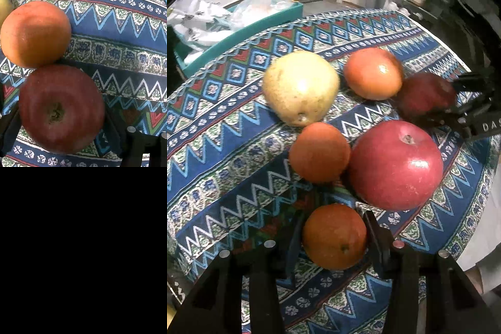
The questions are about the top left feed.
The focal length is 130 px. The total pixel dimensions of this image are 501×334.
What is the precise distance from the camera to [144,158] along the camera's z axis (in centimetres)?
12.4

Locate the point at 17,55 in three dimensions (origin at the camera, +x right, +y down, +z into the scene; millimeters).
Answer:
(-51, -21, 88)

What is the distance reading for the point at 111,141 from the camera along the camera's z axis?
0.084 meters

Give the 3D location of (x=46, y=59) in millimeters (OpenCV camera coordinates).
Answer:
(-29, -19, 97)

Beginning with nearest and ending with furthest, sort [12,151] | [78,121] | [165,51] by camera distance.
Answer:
[78,121] < [12,151] < [165,51]

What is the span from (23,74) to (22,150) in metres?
0.088

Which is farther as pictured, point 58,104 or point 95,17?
point 95,17

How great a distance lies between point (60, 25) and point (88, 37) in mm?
53

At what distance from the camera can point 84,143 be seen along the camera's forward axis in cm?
8.1

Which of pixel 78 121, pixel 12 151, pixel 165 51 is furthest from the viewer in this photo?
pixel 165 51

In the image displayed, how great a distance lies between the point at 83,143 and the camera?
8.0 cm

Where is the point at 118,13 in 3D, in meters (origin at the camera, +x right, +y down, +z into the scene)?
(0.047, -0.083, 0.137)

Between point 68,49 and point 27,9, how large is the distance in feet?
0.206

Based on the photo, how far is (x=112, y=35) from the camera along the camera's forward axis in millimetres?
136

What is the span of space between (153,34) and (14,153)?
219 mm

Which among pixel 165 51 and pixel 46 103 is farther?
pixel 165 51

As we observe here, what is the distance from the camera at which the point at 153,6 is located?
0.445ft

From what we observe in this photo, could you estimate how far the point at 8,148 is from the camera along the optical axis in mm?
64

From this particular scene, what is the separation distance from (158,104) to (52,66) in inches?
4.93

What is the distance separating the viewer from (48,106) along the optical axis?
2.98 inches

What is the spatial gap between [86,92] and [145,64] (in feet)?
0.304

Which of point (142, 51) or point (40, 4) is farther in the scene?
point (142, 51)

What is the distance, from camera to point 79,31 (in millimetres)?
136
